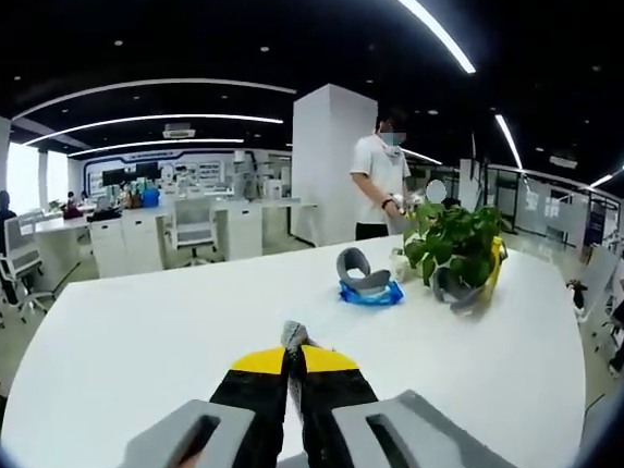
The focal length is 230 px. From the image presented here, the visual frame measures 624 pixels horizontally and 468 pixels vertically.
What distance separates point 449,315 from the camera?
20.34 inches

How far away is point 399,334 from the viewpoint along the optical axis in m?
0.453

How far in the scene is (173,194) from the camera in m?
2.530

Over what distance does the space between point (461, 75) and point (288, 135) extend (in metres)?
4.527

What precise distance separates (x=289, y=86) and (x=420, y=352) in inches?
162.79

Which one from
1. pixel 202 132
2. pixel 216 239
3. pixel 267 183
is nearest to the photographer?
pixel 216 239

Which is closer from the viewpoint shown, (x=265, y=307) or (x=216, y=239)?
(x=265, y=307)

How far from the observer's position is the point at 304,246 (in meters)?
3.718

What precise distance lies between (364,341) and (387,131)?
1510 mm

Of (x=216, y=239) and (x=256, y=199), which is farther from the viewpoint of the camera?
(x=256, y=199)

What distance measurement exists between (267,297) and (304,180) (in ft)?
10.661

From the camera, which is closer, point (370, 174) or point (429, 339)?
point (429, 339)

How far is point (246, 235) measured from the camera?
2573 millimetres

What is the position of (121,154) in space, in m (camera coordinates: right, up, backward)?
(-4.843, 2.129, -4.143)

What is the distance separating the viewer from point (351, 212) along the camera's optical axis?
3.396 m

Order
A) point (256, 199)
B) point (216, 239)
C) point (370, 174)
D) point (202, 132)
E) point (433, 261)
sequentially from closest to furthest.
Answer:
point (433, 261), point (370, 174), point (216, 239), point (256, 199), point (202, 132)

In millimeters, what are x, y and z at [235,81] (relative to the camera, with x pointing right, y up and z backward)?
(-1209, 2519, -3021)

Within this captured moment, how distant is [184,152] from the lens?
16.583ft

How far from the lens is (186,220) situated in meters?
2.217

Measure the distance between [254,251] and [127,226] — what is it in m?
1.494

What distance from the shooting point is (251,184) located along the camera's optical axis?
3.340 m

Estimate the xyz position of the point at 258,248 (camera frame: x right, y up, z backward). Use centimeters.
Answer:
(-63.1, -17.2, -268.0)

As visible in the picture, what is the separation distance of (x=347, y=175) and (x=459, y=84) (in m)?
2.403
